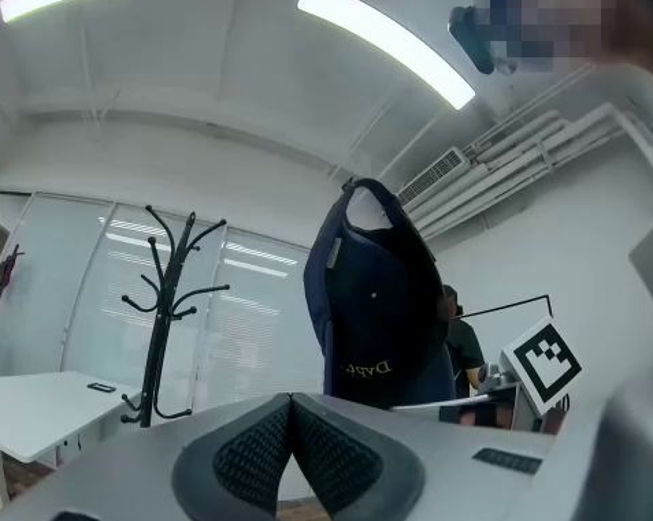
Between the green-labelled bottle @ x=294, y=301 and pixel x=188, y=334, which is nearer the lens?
I can't tell, because I don't see any green-labelled bottle.
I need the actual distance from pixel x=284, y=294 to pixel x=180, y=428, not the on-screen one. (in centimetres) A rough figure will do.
roughly 163 centimeters
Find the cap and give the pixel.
x=383, y=300
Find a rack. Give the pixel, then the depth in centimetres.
x=170, y=311, 45 centimeters
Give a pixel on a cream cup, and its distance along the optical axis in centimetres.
I can't tell, because I don't see any cream cup.
